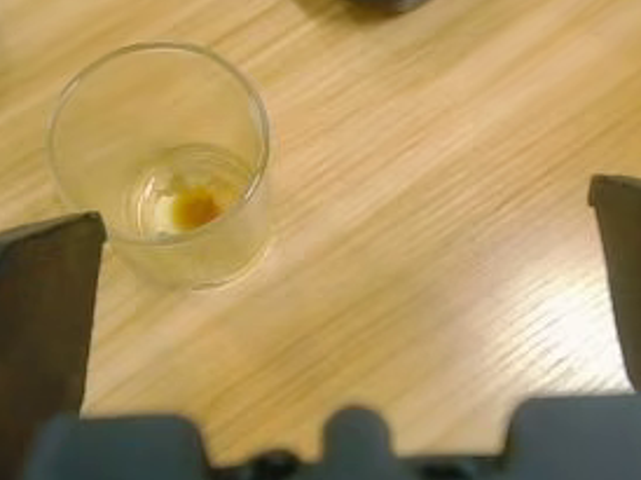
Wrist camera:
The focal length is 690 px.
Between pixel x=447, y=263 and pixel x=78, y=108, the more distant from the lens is pixel x=447, y=263.
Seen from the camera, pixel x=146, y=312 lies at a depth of 11.7 in.
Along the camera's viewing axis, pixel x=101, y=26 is 13.1 in out.
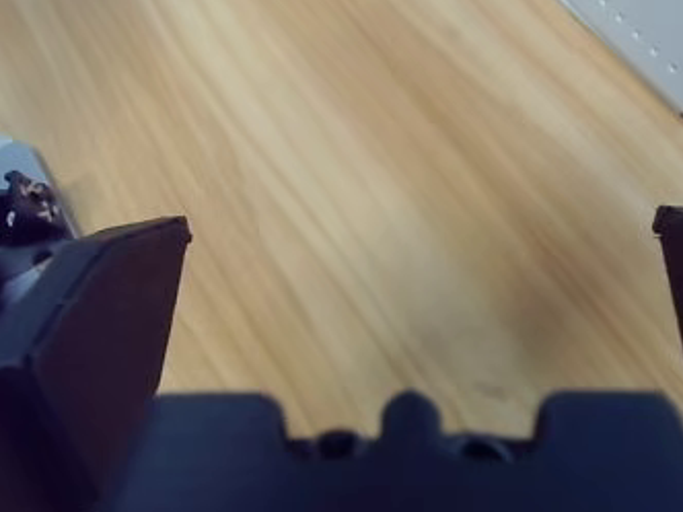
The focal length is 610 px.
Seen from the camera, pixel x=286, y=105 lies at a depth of 12.5 in.
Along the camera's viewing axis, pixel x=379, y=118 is 12.1 in out.
